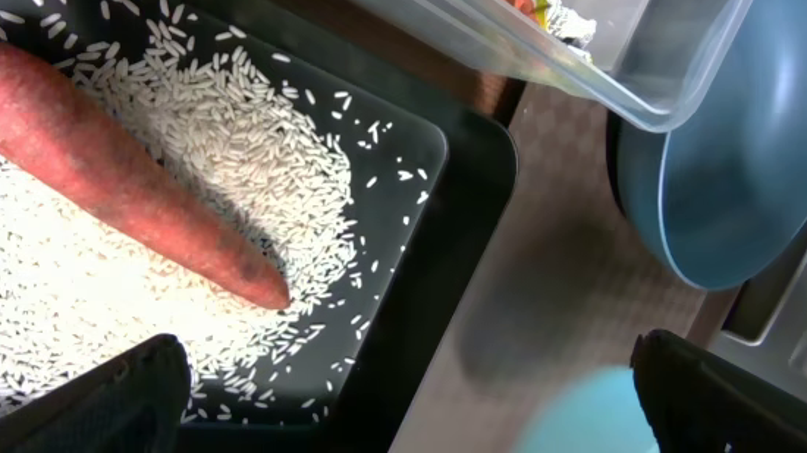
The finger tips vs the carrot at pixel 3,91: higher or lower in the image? Lower
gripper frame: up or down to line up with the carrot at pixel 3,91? Up
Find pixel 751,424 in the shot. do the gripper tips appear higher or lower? Higher
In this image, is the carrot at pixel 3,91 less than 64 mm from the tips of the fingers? No
